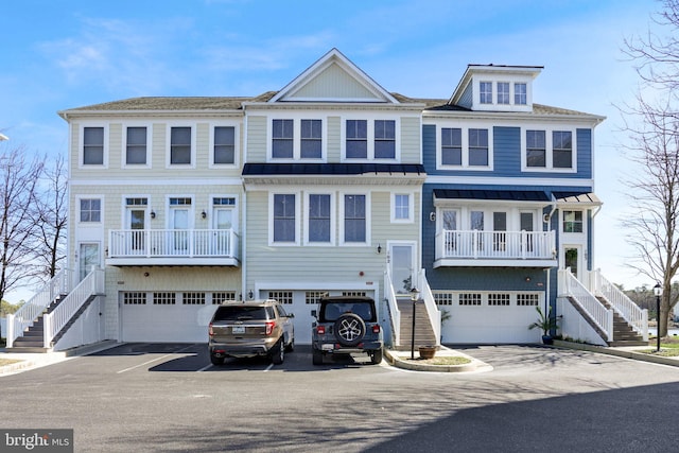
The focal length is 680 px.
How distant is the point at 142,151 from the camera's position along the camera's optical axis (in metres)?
25.8

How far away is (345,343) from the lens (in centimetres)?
1692

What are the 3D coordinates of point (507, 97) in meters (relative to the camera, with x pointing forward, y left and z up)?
(26.92, -6.69, 5.15)

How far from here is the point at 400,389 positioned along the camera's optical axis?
12.9m

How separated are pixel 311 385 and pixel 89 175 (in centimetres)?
1586

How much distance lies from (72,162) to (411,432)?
2066 centimetres

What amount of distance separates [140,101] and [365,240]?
11.2 metres

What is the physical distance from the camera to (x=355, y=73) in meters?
25.2

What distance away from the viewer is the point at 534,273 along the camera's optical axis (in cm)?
2580

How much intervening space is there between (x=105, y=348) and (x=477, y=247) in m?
13.6

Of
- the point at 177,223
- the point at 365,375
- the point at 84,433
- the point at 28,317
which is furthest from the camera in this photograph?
the point at 177,223

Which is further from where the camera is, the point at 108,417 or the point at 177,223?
the point at 177,223

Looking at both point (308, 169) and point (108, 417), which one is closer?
point (108, 417)

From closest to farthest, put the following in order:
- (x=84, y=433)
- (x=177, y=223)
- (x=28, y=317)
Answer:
1. (x=84, y=433)
2. (x=28, y=317)
3. (x=177, y=223)

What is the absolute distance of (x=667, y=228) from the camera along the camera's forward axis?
92.9 ft

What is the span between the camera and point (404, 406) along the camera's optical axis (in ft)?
35.8

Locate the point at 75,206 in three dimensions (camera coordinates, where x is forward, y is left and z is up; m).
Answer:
(25.58, 9.97, 0.76)

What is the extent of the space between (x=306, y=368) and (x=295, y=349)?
18.6ft

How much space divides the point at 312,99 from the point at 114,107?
776 cm

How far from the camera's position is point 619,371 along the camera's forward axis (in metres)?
15.9

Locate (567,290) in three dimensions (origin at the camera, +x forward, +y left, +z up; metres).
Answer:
(25.30, -8.51, -2.38)

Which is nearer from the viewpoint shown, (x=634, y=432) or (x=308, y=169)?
(x=634, y=432)

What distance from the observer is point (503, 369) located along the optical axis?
1650 centimetres
